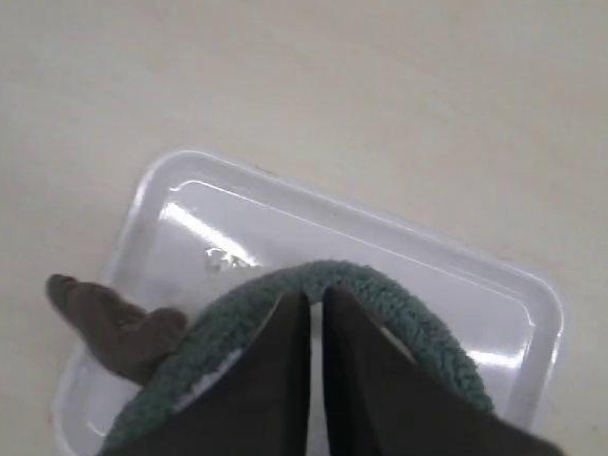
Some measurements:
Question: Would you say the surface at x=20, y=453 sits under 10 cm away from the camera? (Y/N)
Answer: N

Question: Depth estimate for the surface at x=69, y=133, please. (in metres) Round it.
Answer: 0.32 m

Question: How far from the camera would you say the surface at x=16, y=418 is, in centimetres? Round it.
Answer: 31 cm

